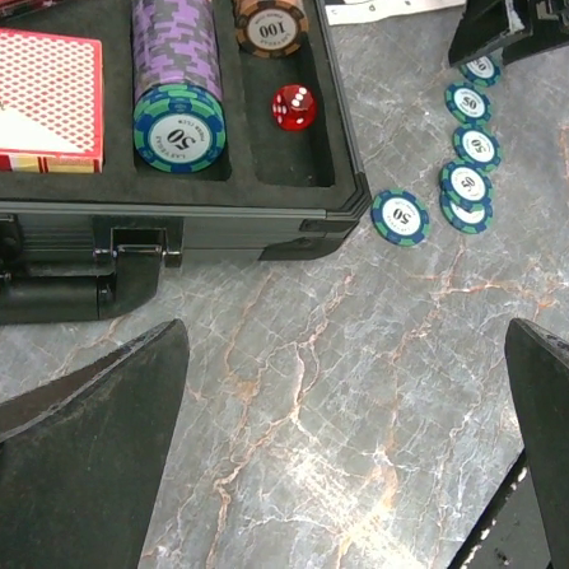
- the red die L-R distance from jaws: 1.1 in to the left
- fingertips to the case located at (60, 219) along approach axis: 2.7 in
- hand lateral shift for the case: 4.4 in to the left
- the red die offset from fingertips along pointing direction: 6.5 in
